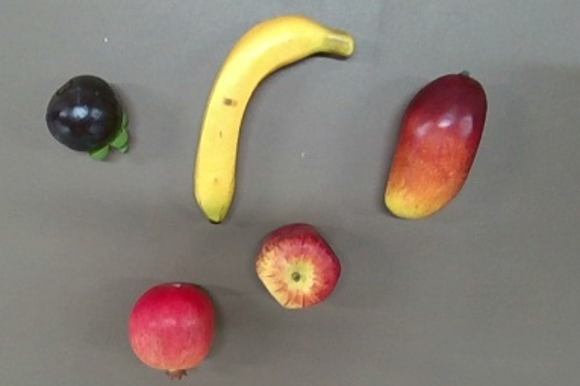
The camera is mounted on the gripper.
**If you stood facing the lens, would the mango be on your right compared to the banana?**
No

**With zero at the image's left edge, would a horizontal ruler reading at the dark plum-like fruit at (85, 114) exceed one at the apple?**
No

**Facing the camera, which way do I nudge the mango so it gets nearer the dark plum-like fruit at (85, 114), my left or right?**
Right

